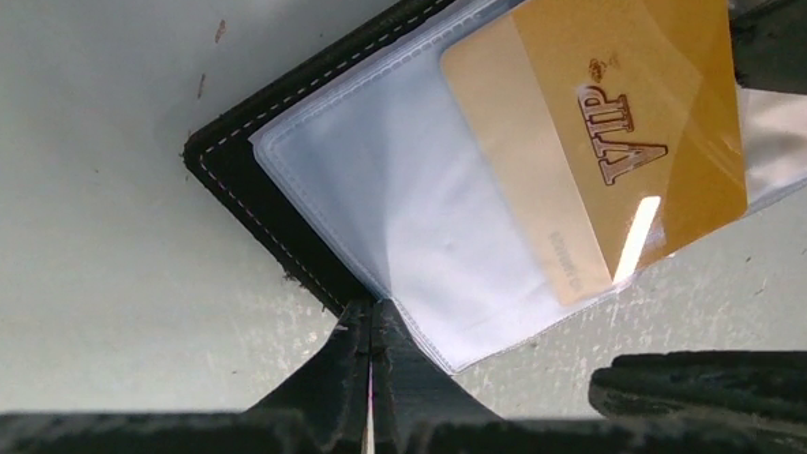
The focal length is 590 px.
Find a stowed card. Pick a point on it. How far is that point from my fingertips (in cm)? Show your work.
Where the fingertips would meet: pixel (372, 314), depth ≈ 14.9 cm
Stowed card: pixel (593, 81), depth ≈ 11.8 cm
Ahead = object depth − fingertip depth = 11.8 − 14.9 = -3.1 cm
Right of the fingertips ≈ 4.5 cm
Down from the fingertips ≈ -5.1 cm
Total distance = √(ahead² + right² + down²) = √((-3.1)² + 4.5² + (-5.1)²) = 7.5 cm
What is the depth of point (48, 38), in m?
0.100
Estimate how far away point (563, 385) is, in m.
0.200
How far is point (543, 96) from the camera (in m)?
0.118
